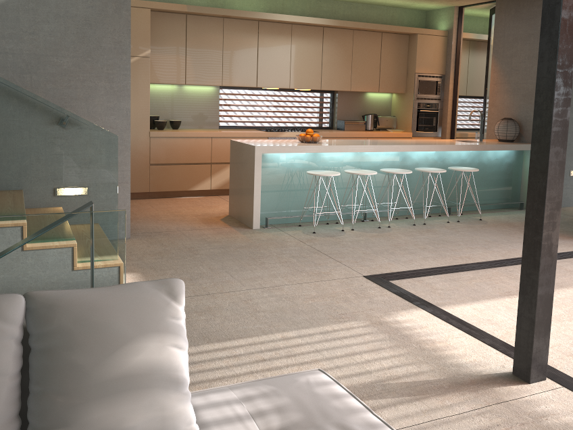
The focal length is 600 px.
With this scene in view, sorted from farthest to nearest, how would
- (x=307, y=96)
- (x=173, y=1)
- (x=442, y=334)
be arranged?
(x=307, y=96)
(x=173, y=1)
(x=442, y=334)

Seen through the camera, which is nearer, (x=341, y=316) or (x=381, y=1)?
(x=341, y=316)

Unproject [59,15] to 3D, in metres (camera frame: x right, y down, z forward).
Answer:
(-2.03, -1.78, 5.27)

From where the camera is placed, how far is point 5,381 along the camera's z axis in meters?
1.70

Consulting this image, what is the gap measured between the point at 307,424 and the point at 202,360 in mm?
1447

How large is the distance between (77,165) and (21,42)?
165cm

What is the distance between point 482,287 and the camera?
4.82 m

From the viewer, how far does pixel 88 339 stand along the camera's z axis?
69.6 inches

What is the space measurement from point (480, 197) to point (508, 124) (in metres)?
1.12

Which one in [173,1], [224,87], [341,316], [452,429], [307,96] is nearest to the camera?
[452,429]

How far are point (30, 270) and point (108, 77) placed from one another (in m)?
3.62

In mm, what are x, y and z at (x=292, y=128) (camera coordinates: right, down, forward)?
(97, -1296, 8906)

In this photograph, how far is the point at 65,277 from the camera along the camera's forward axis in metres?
2.38

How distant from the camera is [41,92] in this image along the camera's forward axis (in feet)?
17.5

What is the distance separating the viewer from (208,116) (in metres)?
8.74

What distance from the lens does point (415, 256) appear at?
18.3 feet

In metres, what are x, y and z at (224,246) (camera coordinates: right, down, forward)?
(-0.59, 0.29, 5.74)

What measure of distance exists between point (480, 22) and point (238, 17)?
4.80m

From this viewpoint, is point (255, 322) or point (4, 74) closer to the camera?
point (255, 322)

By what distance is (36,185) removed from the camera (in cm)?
425

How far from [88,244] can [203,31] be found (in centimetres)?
626

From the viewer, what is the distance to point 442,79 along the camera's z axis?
960cm

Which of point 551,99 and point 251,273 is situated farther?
point 251,273
